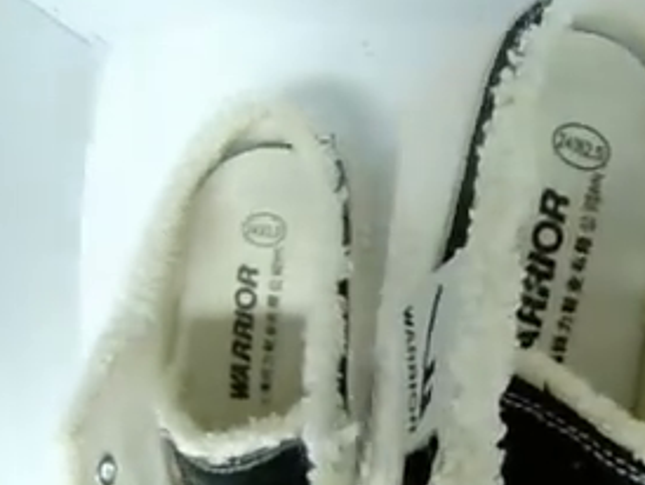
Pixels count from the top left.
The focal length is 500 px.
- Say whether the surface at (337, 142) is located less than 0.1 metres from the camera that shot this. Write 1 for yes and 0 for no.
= 0
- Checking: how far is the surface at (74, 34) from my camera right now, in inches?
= 8.2
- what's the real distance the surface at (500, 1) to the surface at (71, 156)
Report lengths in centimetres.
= 20.4
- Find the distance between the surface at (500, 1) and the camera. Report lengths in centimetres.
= 17.7
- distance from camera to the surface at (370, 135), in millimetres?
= 205
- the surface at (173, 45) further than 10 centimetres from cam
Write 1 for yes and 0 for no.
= 1
